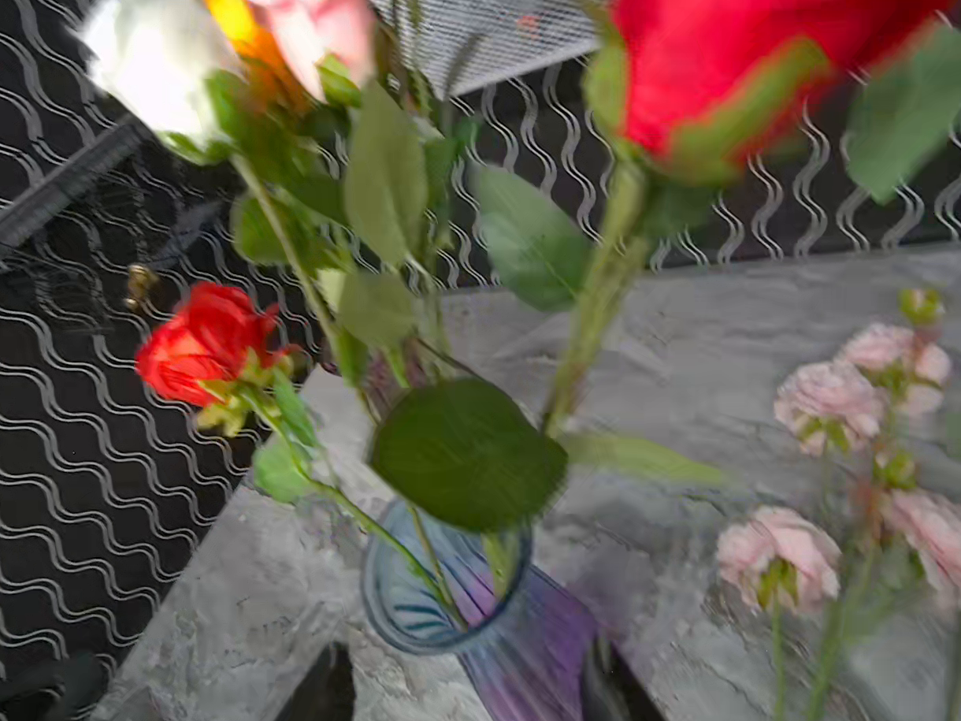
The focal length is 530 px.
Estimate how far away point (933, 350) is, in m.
0.43
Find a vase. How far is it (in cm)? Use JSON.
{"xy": [521, 642], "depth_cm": 31.0}
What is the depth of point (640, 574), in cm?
45.8
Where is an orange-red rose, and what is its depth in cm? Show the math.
Pixel: (196, 350)
Opposite edges: (168, 398), (253, 305)
Span in pixels = √((253 − 168)² + (398 − 305)²) = 126 px
Physical span ≈ 6.7 cm
Distance = focal length × physical span ÷ span in pixels = 530 × 6.7 ÷ 126 = 28.2 cm
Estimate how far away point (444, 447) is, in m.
0.13
